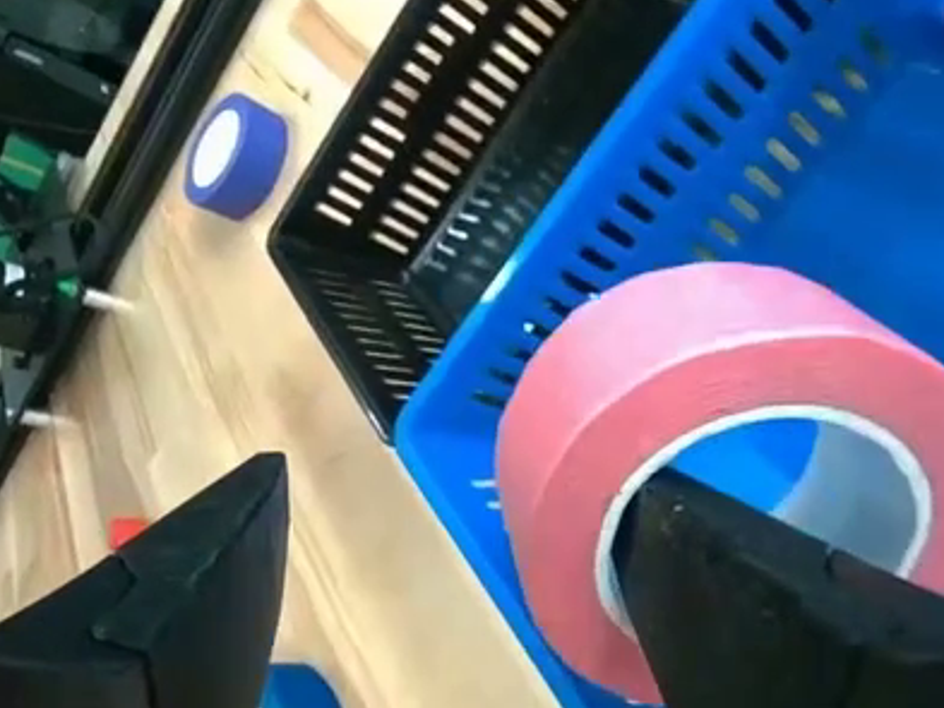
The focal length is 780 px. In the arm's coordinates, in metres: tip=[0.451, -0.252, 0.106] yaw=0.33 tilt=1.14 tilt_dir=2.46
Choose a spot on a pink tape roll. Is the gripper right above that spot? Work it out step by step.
Pink tape roll: at (753, 466)
Spot straight below the gripper: (787, 590)
Offset right in the picture: about 0.000 m
Offset up in the picture: about 0.028 m
Picture right, in the arm's axes = (cos(yaw), sin(yaw)) = (cos(0.33), sin(0.33)) = (0.946, 0.324)
Picture up, in the arm's axes = (-sin(yaw), cos(yaw)) = (-0.324, 0.946)
Move = offset right * picture right + offset up * picture up = 0.000 * (0.946, 0.324) + 0.028 * (-0.324, 0.946) = (-0.009, 0.026) m
New position = tip + move = (0.451, -0.252) + (-0.009, 0.026) = (0.442, -0.226) m
Length of the move = sqrt((-0.009)^2 + 0.026^2) = 0.028 m
Lined up (within 0.02 m)? 0.028 >= 0.02, so no
